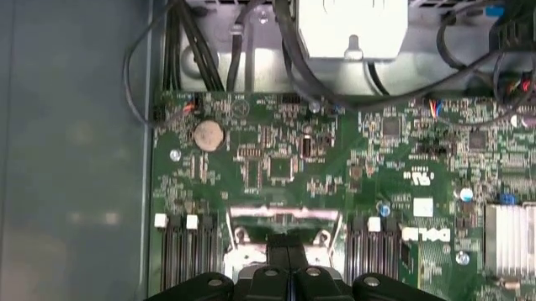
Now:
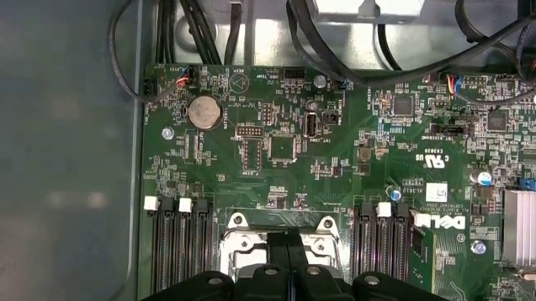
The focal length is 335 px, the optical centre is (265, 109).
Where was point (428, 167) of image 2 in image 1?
[415, 184]
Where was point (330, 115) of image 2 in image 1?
[324, 137]
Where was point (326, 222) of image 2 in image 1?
[322, 236]
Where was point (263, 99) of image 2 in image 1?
[263, 123]
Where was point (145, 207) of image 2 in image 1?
[155, 224]
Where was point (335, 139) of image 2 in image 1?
[329, 160]
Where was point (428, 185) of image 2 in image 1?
[415, 200]
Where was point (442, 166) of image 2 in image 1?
[427, 183]
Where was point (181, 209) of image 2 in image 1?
[188, 226]
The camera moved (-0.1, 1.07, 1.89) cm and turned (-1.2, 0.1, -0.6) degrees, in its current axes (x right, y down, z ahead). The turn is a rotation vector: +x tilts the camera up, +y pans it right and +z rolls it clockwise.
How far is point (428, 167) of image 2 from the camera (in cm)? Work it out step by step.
Match in image 1: (415, 184)
Lens distortion: small
With the camera's turn undone = (415, 184) rotated by (1.2, -0.1, 0.6) degrees = (413, 178)
Shift in x = 413 - 428 = -15 px
Pixels from centre = 413 - 265 = 148 px
Depth = (focal length * move right - pixels from centre * move ahead) / shift = (335 * (-0.1) - 148 * 1.89) / (-15) = (-33.5 - 279.72) / (-15) = -313.22 / (-15) = 20.9 cm
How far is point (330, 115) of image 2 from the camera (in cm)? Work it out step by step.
Match in image 1: (324, 137)
Lens distortion: small
With the camera's turn undone = (324, 137) rotated by (1.2, -0.1, 0.6) degrees = (323, 131)
Shift in y = 131 - 115 = 16 px
Pixels from centre = 131 - 109 = 22 px
Depth = (focal length * move down - pixels from centre * move ahead) / shift = (335 * 1.07 - 22 * 1.89) / 16 = (358.45 - 41.58) / 16 = 316.87 / 16 = 19.8 cm
